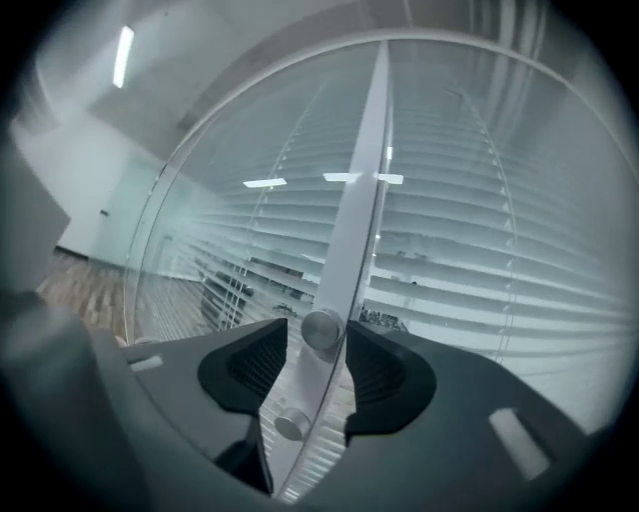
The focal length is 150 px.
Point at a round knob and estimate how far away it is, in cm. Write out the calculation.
Pixel: (322, 329)
Edges: (307, 314), (335, 342)
Size in the image = √((335 − 307)² + (342 − 314)²) = 40 px
Actual size ≈ 2.7 cm
Depth = focal length × actual size ÷ size in the image = 150 × 2.7 ÷ 40 = 10.1 cm
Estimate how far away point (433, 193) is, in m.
0.12
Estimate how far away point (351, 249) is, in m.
0.11
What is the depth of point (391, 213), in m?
0.13
